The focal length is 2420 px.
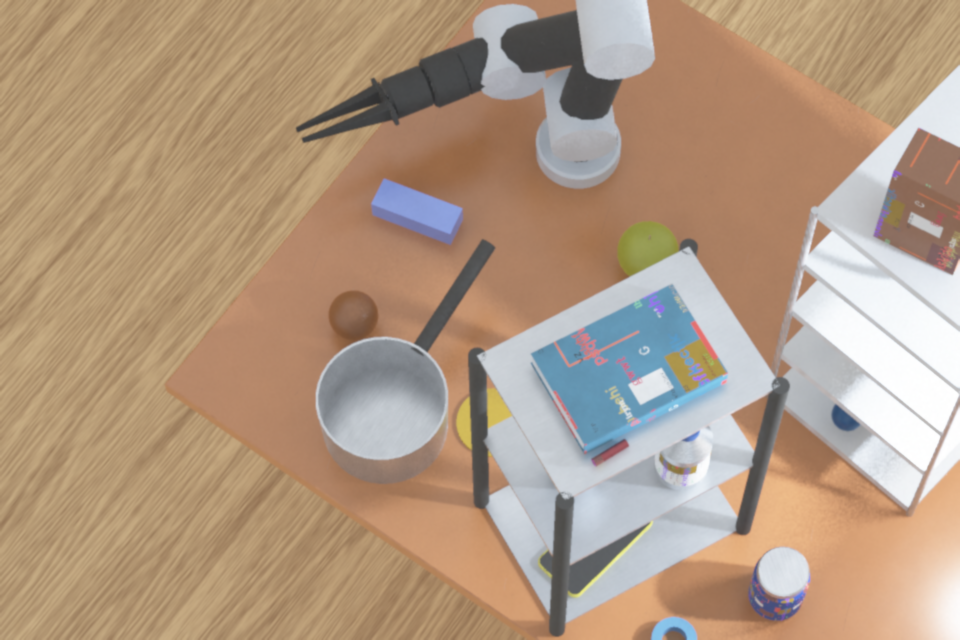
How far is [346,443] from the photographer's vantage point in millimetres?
3177

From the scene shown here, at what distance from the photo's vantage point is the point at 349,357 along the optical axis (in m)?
3.16

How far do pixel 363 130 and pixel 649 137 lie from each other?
0.92 metres

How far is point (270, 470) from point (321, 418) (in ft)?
2.75

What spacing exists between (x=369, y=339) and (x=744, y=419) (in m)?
0.51

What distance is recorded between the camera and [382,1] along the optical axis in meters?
4.27

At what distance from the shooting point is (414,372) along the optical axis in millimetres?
3208

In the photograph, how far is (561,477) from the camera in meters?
2.65

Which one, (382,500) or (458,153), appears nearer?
(382,500)

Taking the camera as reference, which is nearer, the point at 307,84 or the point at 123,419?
the point at 123,419

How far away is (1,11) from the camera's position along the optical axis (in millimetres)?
4273

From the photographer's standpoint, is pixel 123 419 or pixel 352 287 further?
pixel 123 419

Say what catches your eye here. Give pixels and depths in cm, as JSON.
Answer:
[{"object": "jar", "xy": [779, 583], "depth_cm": 299.2}, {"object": "block", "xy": [417, 211], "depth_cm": 328.3}]

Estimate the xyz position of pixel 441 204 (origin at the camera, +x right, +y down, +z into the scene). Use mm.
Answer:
(-52, -157, 3287)

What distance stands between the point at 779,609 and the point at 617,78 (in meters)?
0.70

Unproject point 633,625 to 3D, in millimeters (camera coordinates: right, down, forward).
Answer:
(195, 388, 3075)

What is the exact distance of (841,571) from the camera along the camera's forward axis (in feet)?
10.18

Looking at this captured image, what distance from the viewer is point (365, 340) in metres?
3.14
